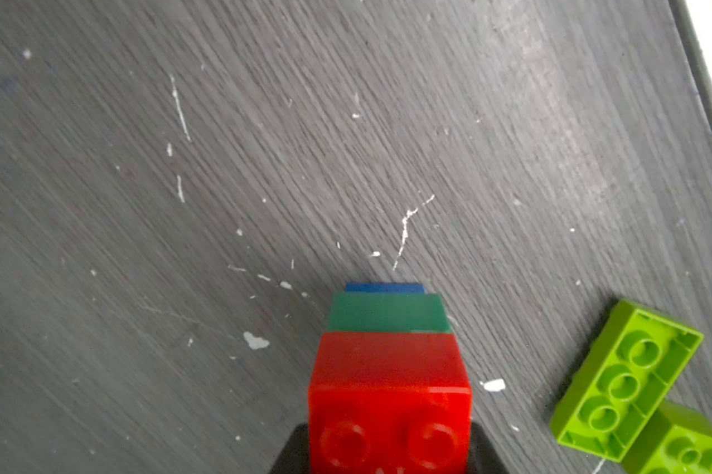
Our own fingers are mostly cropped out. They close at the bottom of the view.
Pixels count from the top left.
Approach-axis distance from fingertips to the lime oblong brick at column 643, row 348, please.
=> 56 mm
How big is the gap between the gripper tips and the lime square brick at column 680, row 453?
=> 136 mm
What's the lateral misalignment of the lime oblong brick at column 643, row 348 relative to the jaws?
=> right by 109 mm
